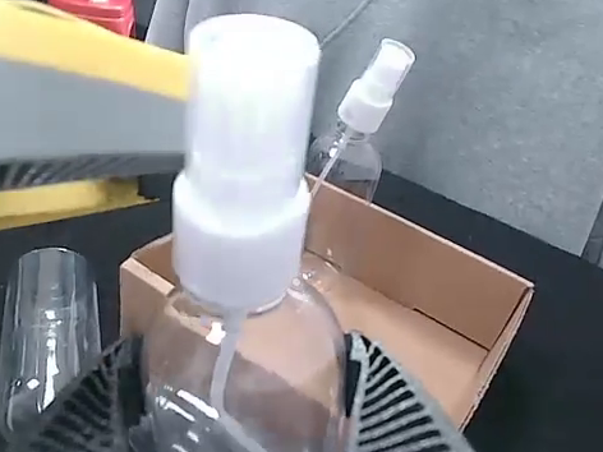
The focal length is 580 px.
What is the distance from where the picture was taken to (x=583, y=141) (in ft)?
1.567

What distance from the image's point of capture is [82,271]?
27.5 cm

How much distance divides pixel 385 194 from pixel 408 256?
13.3 cm

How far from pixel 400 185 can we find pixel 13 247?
0.978 ft

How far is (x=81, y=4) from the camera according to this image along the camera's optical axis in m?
1.498

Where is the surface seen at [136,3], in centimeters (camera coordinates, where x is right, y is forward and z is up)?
(-46.2, 161.0, 62.2)

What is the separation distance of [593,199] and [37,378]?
434mm

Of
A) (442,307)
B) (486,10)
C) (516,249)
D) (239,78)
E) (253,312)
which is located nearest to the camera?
(239,78)

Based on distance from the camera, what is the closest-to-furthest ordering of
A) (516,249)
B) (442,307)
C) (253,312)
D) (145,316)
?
1. (253,312)
2. (145,316)
3. (442,307)
4. (516,249)

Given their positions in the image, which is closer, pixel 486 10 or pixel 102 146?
pixel 102 146

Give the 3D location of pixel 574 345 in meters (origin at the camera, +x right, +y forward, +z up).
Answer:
(0.160, 0.353, -0.071)

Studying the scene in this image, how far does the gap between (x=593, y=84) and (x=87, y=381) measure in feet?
1.540

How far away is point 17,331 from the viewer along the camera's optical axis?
23.8 cm

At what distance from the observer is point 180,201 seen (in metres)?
0.093

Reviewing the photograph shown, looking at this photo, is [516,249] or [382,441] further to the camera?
[516,249]

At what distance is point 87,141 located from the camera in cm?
8.5

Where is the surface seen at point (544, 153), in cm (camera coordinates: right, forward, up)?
(19.6, 49.0, 5.8)

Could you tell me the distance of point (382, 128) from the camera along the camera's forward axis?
0.561 metres

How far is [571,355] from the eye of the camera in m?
0.345

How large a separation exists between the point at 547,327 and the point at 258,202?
321 millimetres

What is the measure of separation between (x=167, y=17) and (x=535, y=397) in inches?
20.81

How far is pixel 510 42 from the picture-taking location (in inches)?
19.27
